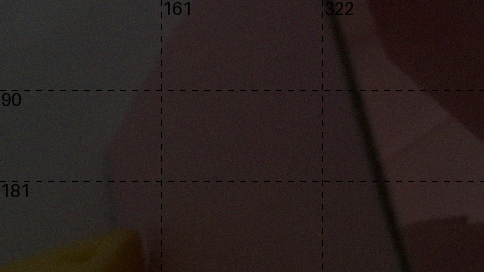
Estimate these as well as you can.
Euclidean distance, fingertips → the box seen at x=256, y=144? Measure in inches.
1.5 in.
